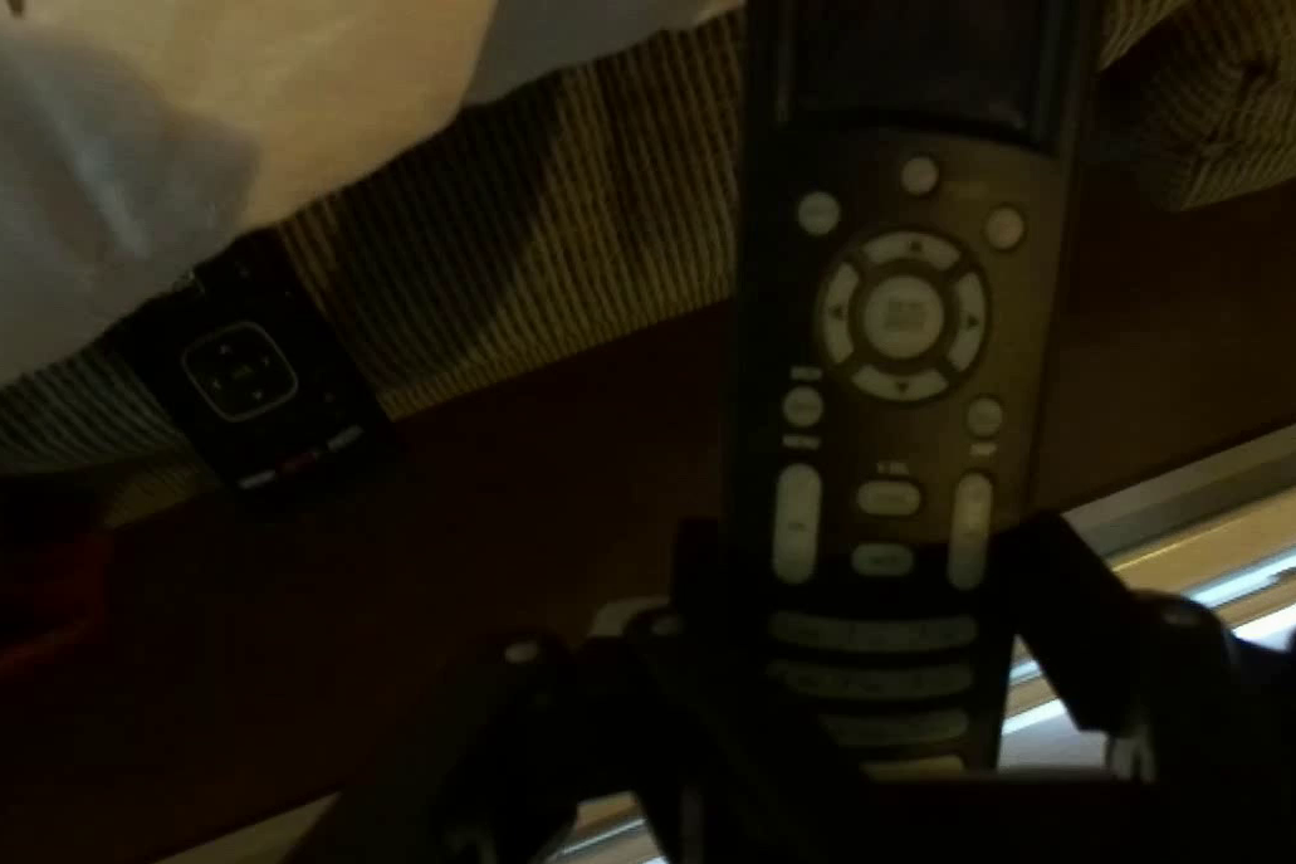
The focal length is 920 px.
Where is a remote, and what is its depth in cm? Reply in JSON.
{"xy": [918, 96], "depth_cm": 12.2}
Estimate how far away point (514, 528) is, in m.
0.52
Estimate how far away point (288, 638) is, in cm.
51.5
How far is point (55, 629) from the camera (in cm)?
39.5
